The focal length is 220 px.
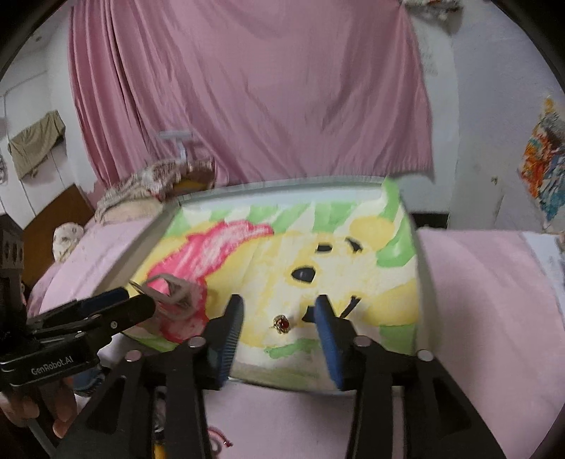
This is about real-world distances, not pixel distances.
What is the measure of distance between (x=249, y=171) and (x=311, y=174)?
1.181 ft

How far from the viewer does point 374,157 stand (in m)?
0.990

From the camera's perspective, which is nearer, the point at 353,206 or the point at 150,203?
the point at 353,206

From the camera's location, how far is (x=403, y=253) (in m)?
0.178

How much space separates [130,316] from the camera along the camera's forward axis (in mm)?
126

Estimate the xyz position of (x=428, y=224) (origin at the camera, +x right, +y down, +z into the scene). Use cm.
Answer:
(98.9, -14.7, 119.5)

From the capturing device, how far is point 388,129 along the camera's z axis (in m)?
0.867

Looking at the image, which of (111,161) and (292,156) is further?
(111,161)

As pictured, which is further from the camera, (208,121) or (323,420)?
(208,121)

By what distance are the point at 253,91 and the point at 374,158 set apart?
2.382 feet

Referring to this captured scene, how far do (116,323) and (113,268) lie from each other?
0.176 metres

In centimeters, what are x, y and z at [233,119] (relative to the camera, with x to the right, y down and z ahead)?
(-25.1, -69.5, 103.3)

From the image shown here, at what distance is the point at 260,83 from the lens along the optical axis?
0.880 metres

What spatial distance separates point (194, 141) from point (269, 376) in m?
1.327

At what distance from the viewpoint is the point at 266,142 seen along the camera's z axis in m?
1.100

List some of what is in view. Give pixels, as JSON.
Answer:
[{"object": "red-stone ring", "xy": [280, 323]}]

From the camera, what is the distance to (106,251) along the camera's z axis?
0.361 metres

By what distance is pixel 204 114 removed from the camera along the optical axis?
101.9 cm
